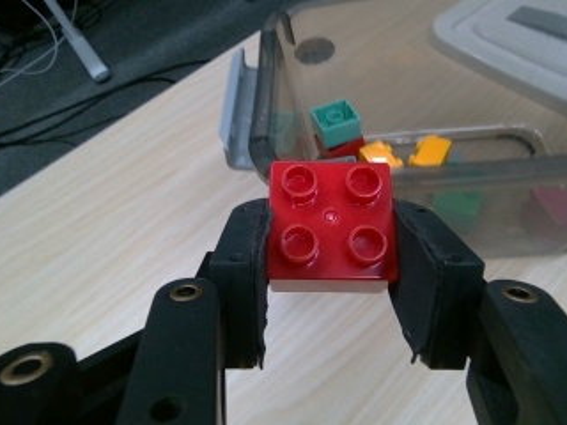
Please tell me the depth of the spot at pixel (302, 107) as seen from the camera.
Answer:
In camera coordinates, the spot at pixel (302, 107) has a depth of 30.8 cm.
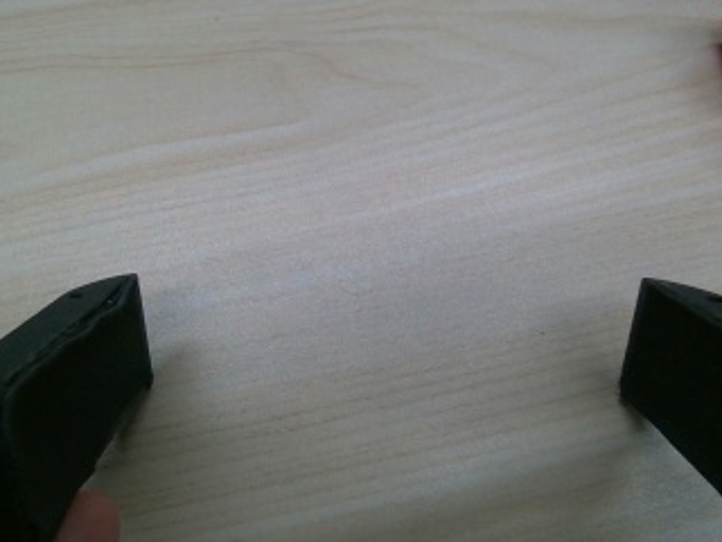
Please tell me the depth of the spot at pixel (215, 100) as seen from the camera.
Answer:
In camera coordinates, the spot at pixel (215, 100) has a depth of 12.9 cm.
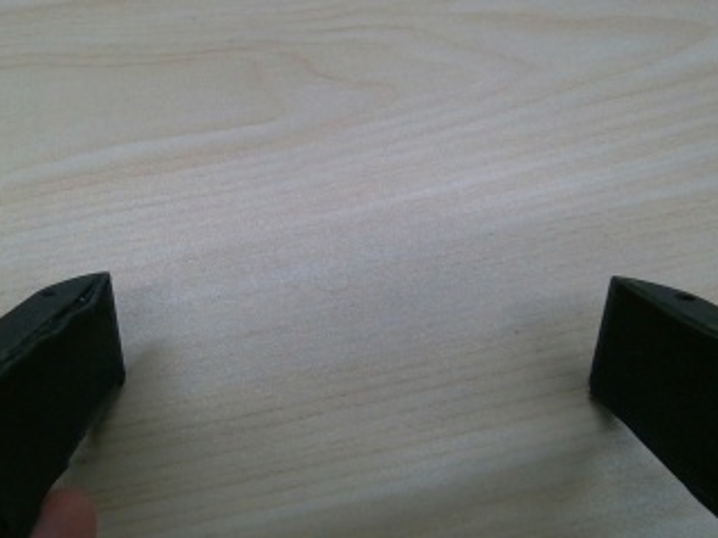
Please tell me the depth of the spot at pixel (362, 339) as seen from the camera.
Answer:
In camera coordinates, the spot at pixel (362, 339) has a depth of 10.2 cm.
